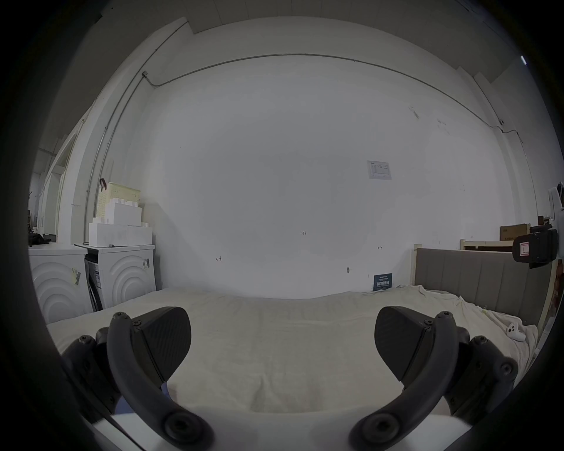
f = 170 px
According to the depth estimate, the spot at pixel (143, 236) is 1.05 metres from the camera.
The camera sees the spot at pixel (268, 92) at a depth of 1.27 metres.
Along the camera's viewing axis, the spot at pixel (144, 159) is 1.31 metres out.
